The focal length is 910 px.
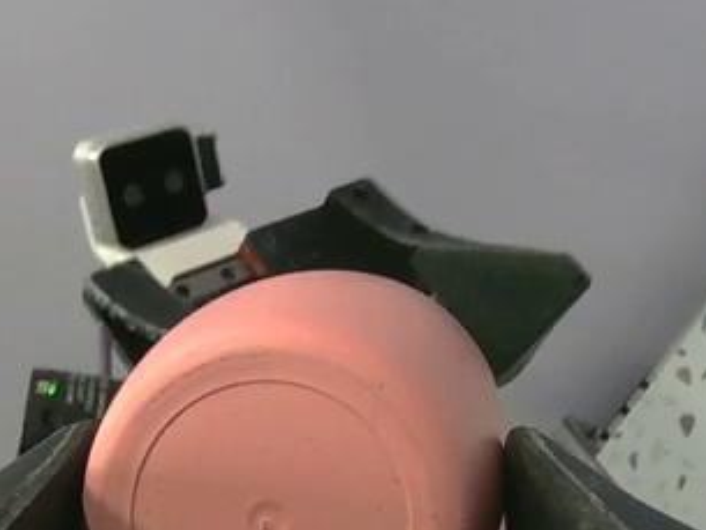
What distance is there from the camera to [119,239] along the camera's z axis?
13.54 inches

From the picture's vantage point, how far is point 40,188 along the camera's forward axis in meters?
0.63

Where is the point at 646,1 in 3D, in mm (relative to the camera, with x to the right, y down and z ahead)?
(214, -192, 691)

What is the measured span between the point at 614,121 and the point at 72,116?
0.41 meters

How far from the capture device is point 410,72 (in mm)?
669

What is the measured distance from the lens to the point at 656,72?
2.354 feet

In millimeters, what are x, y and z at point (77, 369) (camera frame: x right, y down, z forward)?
(-215, 81, 696)

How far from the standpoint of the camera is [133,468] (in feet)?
0.39

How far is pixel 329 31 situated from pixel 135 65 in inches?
5.32

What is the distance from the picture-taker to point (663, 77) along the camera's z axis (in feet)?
2.36

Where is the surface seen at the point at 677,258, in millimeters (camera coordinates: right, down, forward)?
(276, -5, 793)

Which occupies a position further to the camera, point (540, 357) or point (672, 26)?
point (540, 357)

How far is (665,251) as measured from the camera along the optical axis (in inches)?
31.02

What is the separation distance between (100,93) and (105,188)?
0.30 meters

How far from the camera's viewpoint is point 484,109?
2.279 feet

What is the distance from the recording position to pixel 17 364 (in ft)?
2.24

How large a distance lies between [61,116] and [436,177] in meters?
0.28

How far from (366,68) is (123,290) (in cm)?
40.0

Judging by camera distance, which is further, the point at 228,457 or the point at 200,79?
the point at 200,79

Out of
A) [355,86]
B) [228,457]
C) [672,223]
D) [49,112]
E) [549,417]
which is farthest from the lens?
[549,417]

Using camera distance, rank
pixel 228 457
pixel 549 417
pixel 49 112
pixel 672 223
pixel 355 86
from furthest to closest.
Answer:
pixel 549 417, pixel 672 223, pixel 355 86, pixel 49 112, pixel 228 457

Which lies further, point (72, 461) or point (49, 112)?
point (49, 112)

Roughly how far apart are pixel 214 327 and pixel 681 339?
73.6 centimetres
